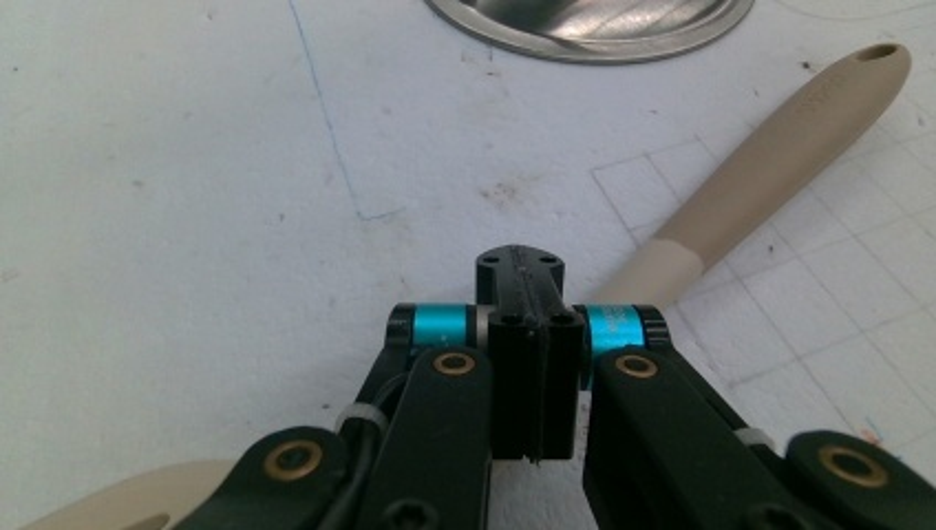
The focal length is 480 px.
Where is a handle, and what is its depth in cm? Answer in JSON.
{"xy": [775, 155], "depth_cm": 13.1}
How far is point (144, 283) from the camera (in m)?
0.13
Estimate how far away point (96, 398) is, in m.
0.11
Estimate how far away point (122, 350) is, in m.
0.12
